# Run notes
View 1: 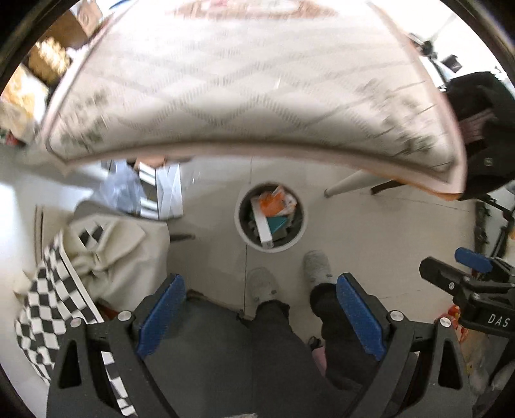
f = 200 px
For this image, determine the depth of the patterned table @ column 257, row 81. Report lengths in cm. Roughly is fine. 20
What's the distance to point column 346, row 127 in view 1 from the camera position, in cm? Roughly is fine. 21
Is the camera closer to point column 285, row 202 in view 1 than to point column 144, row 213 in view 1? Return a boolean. true
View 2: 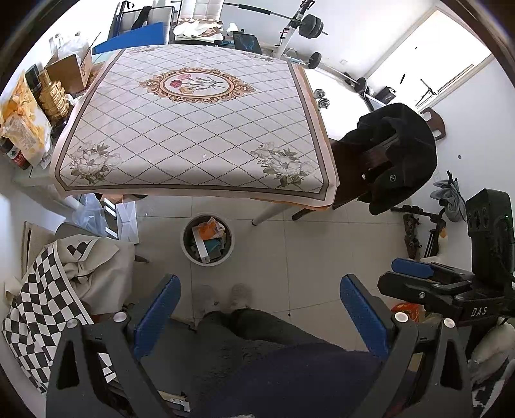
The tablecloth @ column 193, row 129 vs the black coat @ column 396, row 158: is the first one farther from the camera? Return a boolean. false
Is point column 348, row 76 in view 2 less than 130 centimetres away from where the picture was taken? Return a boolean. false
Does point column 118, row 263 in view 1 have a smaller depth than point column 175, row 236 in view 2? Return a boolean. true
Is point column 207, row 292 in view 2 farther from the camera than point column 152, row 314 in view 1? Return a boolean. true
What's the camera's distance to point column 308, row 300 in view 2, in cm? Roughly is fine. 123
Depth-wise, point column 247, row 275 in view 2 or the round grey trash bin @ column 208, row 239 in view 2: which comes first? round grey trash bin @ column 208, row 239 in view 2
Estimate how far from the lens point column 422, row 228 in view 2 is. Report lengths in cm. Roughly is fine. 164
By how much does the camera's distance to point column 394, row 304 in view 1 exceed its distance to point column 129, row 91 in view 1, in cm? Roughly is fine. 73
